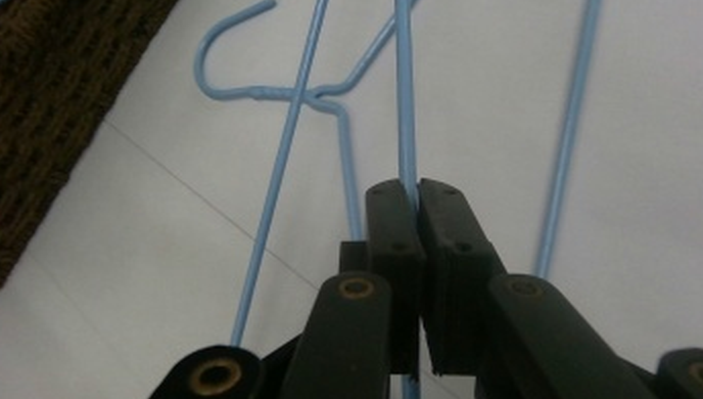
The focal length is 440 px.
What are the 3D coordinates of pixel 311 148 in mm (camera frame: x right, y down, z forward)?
(-19, -25, 214)

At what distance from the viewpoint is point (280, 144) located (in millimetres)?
221

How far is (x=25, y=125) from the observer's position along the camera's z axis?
0.246 meters

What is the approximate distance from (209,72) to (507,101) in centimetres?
16.2

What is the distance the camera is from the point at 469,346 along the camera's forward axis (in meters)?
0.079

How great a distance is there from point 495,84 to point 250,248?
13.5 cm

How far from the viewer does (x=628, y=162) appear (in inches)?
6.28

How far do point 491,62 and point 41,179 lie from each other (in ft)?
0.838

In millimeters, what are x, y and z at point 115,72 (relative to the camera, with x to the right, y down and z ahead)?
(-138, -75, 264)

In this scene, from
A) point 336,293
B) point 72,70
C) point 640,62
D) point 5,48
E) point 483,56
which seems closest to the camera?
point 336,293

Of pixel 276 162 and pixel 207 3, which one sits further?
pixel 207 3

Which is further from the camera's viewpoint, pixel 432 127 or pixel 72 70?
pixel 72 70

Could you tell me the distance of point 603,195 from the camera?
0.161 meters

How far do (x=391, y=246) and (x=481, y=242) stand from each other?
16 mm

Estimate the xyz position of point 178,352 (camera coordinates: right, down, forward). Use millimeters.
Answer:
(-84, 75, 219)

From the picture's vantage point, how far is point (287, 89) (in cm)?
22.4

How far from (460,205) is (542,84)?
4.35 inches

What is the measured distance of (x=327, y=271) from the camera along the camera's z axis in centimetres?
19.7

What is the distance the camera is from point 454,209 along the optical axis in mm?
92

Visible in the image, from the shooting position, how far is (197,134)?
0.800 feet

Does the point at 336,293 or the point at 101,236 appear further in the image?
the point at 101,236

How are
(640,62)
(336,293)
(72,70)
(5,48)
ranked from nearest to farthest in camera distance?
(336,293) < (640,62) < (5,48) < (72,70)

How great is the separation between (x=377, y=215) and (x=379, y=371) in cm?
4.2
